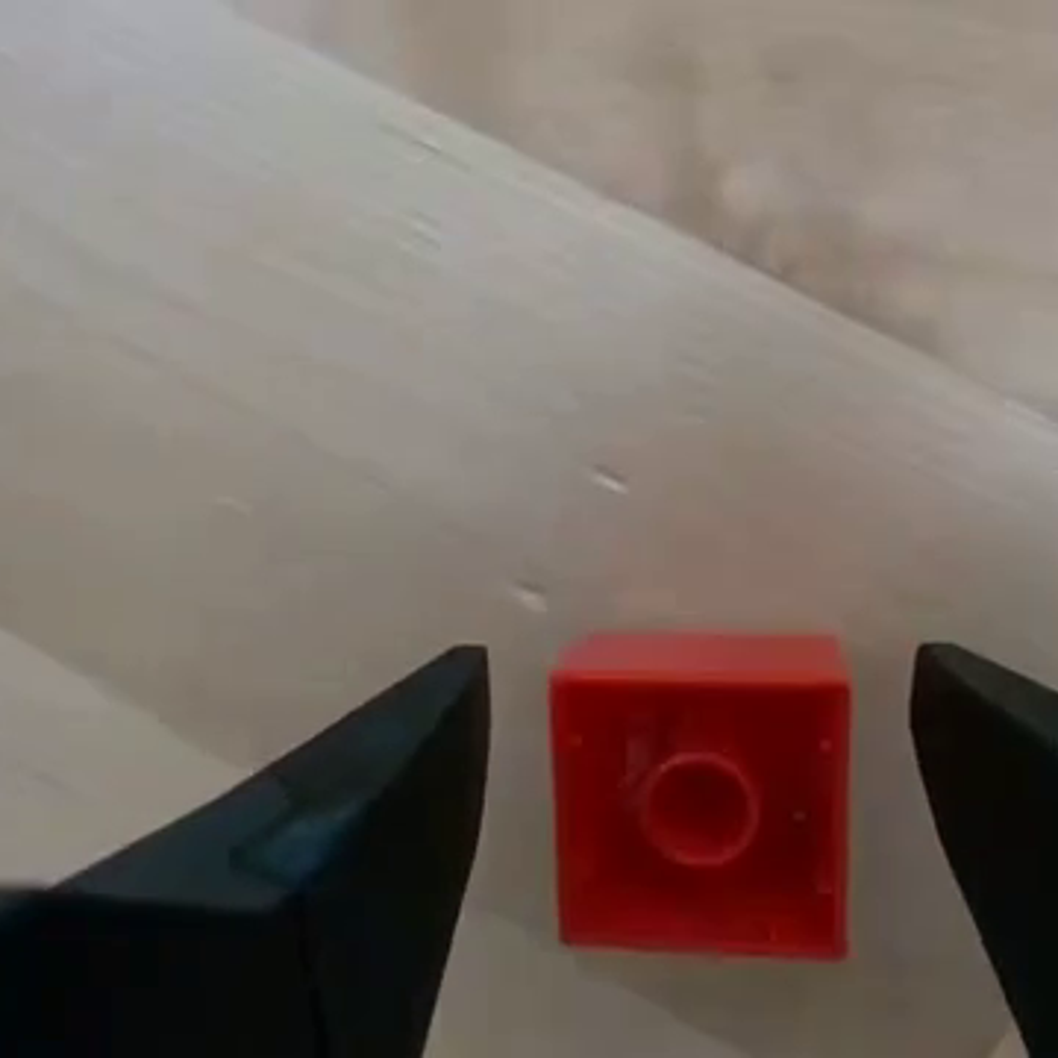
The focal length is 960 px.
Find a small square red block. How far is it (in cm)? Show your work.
Position in the image: (697, 718)
Edges: (556, 796), (844, 796)
Size in pixels = 844 - 556 = 288 px
Physical size ≈ 3.1 cm
Distance from the camera = focal length × physical size / size in pixels = 960 × 3.1 / 288 = 10.3 cm
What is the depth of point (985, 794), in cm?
9.3
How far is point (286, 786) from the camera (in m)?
0.07
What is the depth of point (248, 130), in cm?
12.6
